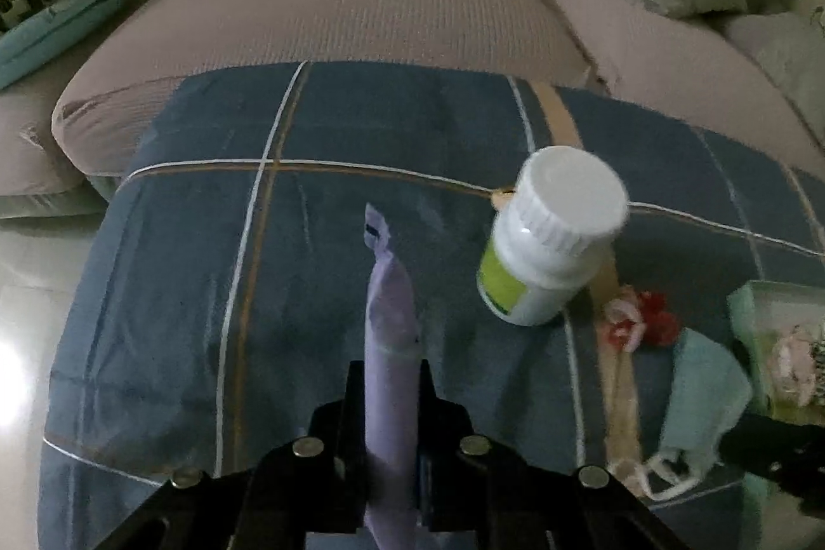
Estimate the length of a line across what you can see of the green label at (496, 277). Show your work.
Real size: about 3.1 cm
Edge pixels: (482, 258), (515, 304)
Size in the image = sqrt((515 - 482)^2 + (304 - 258)^2) = 57 px
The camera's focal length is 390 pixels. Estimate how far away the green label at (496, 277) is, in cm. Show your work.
Depth = focal length * real size / size in the image = 390 * 3.1 / 57 = 21.2 cm
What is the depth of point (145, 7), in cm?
43.5
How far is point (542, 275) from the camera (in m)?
0.16
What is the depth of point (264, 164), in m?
0.25
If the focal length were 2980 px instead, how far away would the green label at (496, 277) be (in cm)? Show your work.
Depth = focal length * real size / size in the image = 2980 * 3.1 / 57 = 162.1 cm
